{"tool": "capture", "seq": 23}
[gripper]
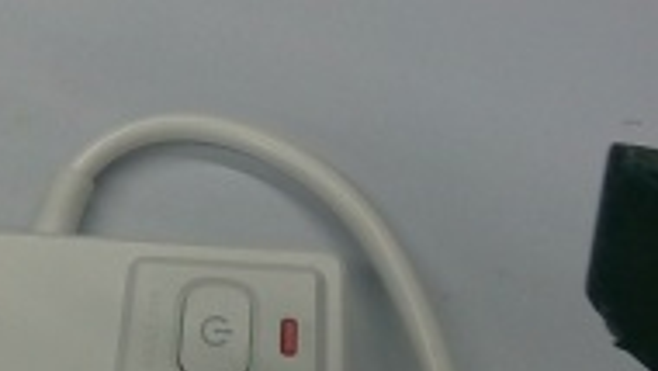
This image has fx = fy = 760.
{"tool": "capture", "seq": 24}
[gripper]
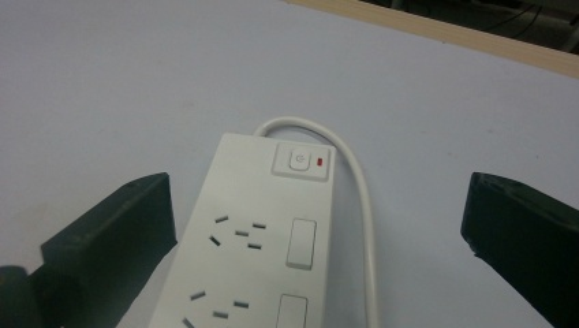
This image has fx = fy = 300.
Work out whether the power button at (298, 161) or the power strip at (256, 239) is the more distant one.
the power button
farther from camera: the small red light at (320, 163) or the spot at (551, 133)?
the spot at (551, 133)
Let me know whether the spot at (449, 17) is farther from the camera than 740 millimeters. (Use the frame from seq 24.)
yes
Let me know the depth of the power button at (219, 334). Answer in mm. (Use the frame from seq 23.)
139 millimeters
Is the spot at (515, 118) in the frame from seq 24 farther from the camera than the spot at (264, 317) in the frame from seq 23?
yes
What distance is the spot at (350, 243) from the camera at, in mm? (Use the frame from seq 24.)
196 millimeters
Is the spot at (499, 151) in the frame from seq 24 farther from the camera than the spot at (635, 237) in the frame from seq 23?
yes
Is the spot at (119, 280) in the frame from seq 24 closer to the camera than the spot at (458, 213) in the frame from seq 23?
yes
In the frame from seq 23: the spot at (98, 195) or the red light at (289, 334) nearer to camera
the red light at (289, 334)
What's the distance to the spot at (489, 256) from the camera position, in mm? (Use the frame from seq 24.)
80 millimeters
